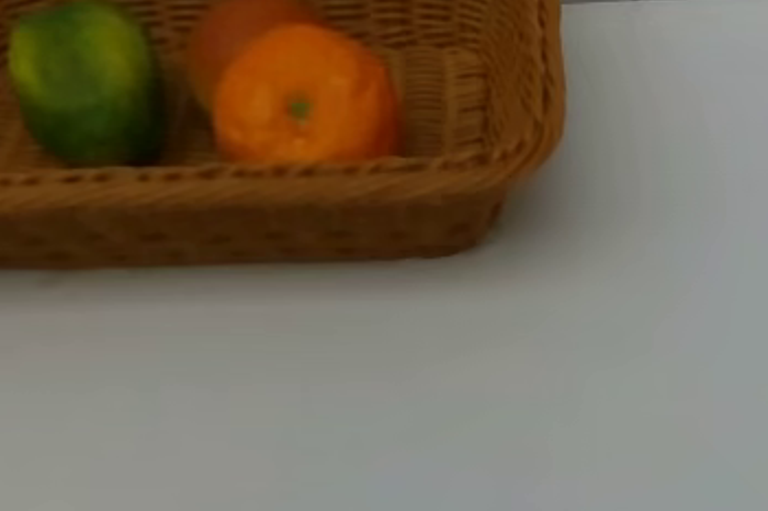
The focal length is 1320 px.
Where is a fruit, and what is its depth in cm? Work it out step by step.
Position in the image: (84, 69)
Opposite edges: (15, 88), (161, 77)
Size in pixels = sqrt((161 - 15)^2 + (88 - 77)^2) = 146 px
True size ≈ 5.8 cm
Depth = focal length * true size / size in pixels = 1320 * 5.8 / 146 = 52.4 cm
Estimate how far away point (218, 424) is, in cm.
49.6
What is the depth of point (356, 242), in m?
0.539
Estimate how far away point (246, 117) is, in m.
0.512
